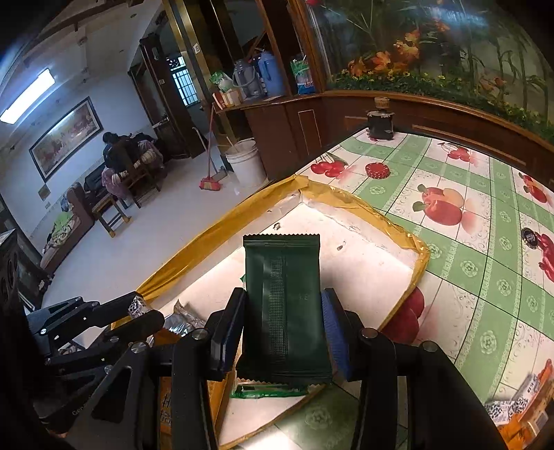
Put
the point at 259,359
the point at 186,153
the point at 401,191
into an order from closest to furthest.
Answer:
the point at 259,359
the point at 401,191
the point at 186,153

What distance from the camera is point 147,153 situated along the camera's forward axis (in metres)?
2.463

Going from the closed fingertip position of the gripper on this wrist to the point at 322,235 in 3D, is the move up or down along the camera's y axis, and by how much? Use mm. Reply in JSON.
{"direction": "up", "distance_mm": 41}

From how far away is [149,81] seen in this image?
2.813m

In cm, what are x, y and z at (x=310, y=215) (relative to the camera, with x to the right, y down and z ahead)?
(3.4, -2.9, 26.6)

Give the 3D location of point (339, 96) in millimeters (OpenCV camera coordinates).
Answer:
(330, -825, 1002)

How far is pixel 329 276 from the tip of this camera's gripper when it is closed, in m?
0.087

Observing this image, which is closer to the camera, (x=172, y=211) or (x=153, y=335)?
(x=153, y=335)

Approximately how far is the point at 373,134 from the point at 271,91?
4.010ft

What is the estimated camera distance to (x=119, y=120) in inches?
117.14

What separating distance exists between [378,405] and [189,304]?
8.88 inches

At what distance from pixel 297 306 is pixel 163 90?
3835 mm

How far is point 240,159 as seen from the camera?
172.6 centimetres

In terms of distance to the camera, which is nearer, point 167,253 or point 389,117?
point 389,117

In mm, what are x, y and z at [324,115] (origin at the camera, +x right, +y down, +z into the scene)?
(270, -788, 1183)

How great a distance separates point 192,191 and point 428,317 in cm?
249.0

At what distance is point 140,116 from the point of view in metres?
3.263

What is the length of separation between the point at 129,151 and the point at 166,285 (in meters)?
3.054

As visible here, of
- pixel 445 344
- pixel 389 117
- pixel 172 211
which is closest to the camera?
pixel 445 344

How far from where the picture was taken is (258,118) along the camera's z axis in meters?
1.361

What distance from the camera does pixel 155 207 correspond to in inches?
90.65

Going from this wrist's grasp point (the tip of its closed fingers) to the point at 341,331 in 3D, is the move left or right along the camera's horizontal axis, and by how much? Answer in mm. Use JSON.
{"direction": "right", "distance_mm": 23}

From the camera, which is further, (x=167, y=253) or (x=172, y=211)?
(x=172, y=211)

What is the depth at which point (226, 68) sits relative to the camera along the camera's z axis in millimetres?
1468

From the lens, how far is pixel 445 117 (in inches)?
26.37

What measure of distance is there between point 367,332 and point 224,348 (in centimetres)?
5.7

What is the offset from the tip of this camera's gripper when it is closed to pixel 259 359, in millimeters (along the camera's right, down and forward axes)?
(-14, 28, -27)
